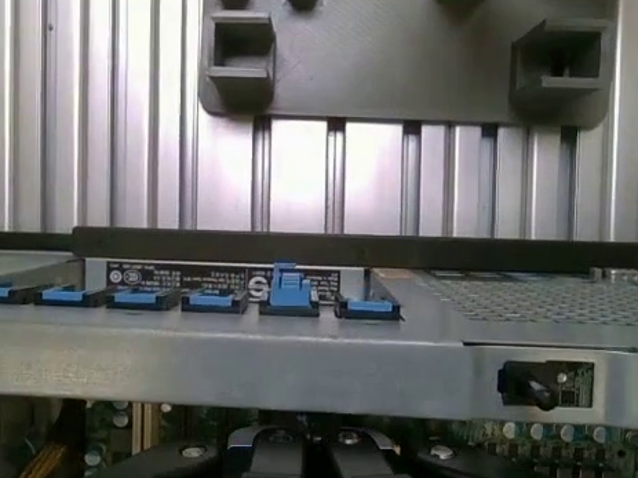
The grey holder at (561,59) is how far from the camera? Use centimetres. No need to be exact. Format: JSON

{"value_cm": 26}

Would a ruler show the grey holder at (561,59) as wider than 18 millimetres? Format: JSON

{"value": true}

